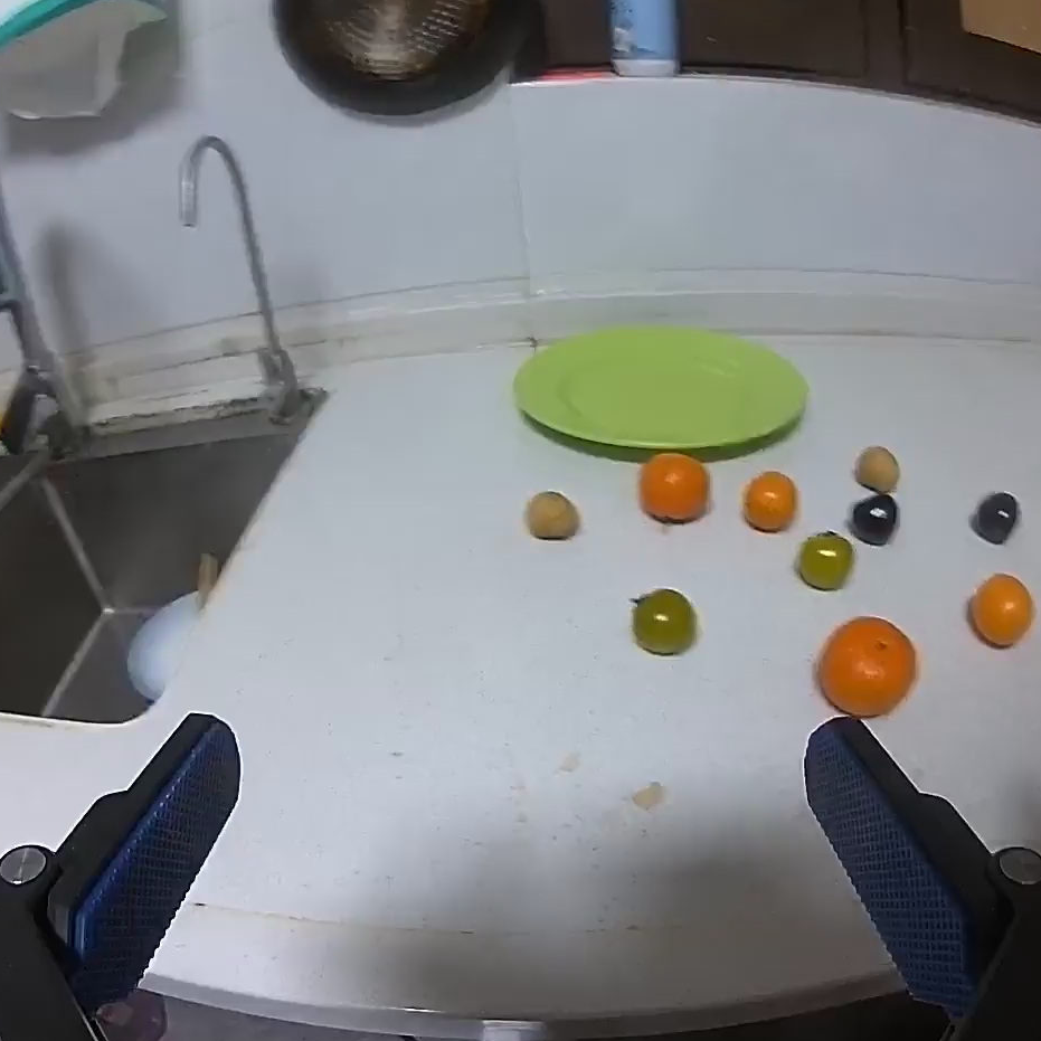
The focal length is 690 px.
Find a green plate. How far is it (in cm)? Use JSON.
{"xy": [656, 389], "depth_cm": 51.0}
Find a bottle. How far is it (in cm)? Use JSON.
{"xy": [644, 10], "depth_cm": 46.1}
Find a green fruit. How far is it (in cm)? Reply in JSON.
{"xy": [663, 622], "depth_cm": 28.5}
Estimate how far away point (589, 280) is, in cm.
60.5
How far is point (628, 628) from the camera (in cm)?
30.9
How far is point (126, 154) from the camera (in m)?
0.518
